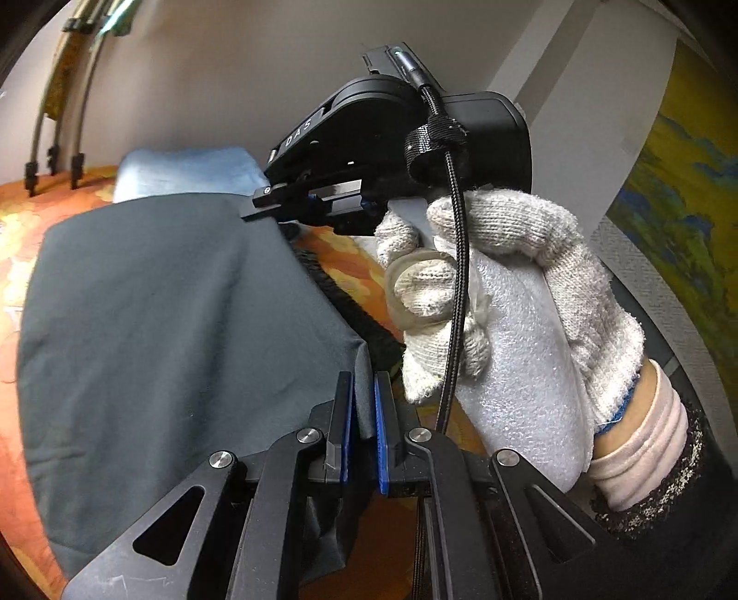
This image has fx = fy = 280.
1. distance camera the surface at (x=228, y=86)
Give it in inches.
13.9 inches
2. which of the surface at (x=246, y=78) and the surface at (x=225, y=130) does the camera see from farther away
the surface at (x=225, y=130)
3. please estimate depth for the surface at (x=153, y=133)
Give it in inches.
12.5 inches
